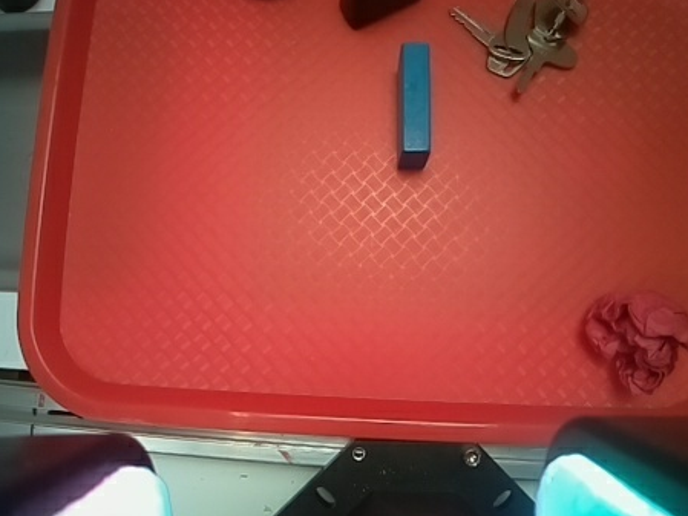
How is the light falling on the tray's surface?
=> It is uneven, with a bright reflection near the middle of the tray.
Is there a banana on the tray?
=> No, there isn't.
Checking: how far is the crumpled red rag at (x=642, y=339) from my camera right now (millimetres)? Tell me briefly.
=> 259 millimetres or so.
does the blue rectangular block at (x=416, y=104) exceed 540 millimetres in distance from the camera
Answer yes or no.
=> no
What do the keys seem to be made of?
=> They seem to be made of metal.
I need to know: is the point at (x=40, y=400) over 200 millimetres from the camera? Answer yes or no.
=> yes
